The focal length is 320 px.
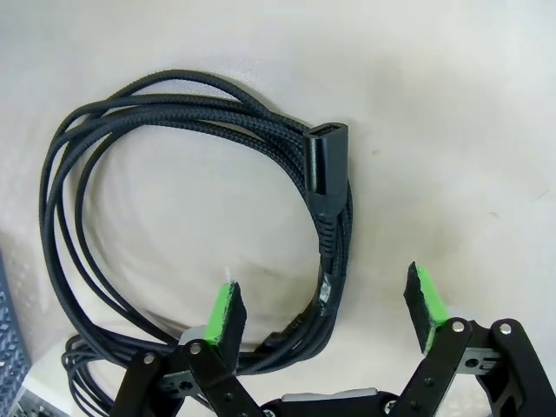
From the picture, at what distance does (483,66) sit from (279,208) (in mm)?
118

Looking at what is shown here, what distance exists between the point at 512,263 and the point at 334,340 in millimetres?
119

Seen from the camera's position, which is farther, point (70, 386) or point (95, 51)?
point (70, 386)

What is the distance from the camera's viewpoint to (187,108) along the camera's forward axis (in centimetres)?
11.8

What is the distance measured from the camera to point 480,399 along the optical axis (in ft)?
0.684

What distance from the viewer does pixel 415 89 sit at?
119 mm

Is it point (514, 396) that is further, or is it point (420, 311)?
point (420, 311)

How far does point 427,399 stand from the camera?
66mm

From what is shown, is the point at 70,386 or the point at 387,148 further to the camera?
the point at 70,386

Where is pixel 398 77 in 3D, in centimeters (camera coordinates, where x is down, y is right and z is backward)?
(-5.7, 5.0, -11.8)

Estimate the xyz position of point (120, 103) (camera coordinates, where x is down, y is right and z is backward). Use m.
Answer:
(-0.049, -0.071, -0.123)

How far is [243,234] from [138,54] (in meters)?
0.100

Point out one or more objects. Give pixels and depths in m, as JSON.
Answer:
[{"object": "plug", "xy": [326, 160], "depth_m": 0.103}]

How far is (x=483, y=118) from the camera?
0.120m

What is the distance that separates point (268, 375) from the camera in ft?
0.653

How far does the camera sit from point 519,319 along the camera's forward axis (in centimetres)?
16.7

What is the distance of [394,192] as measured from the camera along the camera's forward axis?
13.9cm

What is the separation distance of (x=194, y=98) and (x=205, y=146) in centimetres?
2.3
